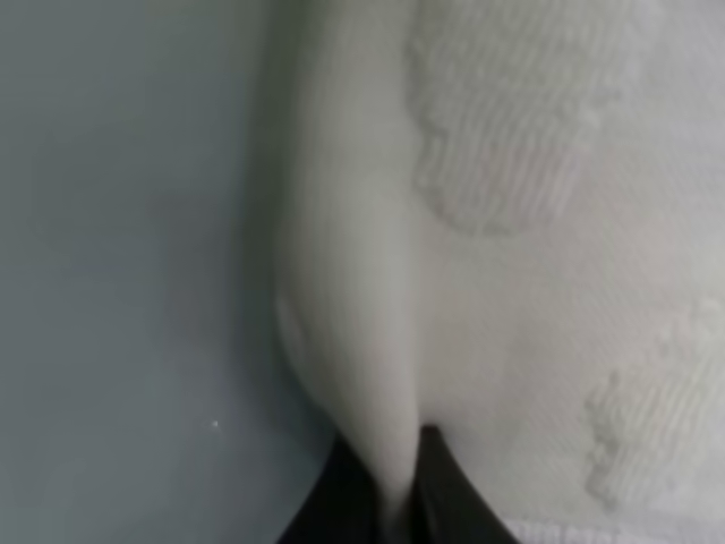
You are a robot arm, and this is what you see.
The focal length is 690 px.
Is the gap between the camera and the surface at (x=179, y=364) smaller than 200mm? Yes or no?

Yes.

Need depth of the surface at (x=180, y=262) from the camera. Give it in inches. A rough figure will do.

4in.

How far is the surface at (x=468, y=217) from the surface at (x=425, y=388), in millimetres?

28mm.

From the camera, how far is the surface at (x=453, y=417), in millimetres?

111mm.

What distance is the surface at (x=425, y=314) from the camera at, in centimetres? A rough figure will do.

11cm.

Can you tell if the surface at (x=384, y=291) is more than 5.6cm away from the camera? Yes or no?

Yes.

